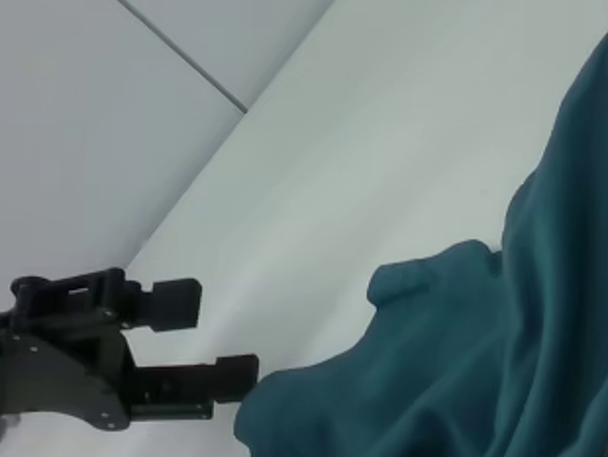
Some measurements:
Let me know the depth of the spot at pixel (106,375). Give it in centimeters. Approx. 50.8 cm.
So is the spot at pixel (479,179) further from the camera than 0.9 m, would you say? No.
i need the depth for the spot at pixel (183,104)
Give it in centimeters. Approx. 87.4 cm.
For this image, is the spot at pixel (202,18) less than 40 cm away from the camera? No.
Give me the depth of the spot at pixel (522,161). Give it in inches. Approx. 20.1 in.
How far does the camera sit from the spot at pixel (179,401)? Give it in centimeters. Approx. 53.3 cm.
